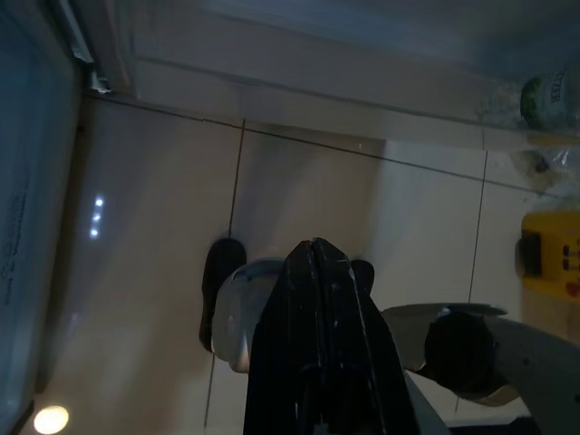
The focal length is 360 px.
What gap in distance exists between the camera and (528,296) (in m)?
0.883

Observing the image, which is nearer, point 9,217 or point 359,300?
point 359,300

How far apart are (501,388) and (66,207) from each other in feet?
2.086

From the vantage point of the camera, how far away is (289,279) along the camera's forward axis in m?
0.084

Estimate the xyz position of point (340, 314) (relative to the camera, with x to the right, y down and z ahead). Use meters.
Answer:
(0.010, 0.020, 0.074)

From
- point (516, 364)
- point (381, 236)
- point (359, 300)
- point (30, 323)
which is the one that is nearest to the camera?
point (359, 300)

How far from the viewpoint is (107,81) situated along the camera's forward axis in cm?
52.1

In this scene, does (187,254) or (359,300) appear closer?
(359,300)

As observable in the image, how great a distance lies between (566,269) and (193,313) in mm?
799

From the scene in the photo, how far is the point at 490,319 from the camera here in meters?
0.391

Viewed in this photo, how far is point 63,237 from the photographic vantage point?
22.30 inches

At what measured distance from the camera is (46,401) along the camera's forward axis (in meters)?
0.571

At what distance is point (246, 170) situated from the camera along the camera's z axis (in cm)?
66.2

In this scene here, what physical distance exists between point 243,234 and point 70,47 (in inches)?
14.78

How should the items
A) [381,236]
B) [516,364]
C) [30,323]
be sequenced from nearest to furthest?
[516,364] < [30,323] < [381,236]

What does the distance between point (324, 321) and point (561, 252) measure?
37.14 inches

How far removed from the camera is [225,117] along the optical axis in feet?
2.148

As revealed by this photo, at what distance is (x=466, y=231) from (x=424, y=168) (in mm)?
181

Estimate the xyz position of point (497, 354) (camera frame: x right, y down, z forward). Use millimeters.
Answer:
(206, 137, 357)

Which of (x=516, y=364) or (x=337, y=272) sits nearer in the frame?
(x=337, y=272)

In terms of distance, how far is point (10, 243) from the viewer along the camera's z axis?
0.407 meters

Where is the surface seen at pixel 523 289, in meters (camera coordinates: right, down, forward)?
(0.570, 0.176, 0.877)

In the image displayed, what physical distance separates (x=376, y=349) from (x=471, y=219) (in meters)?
0.852
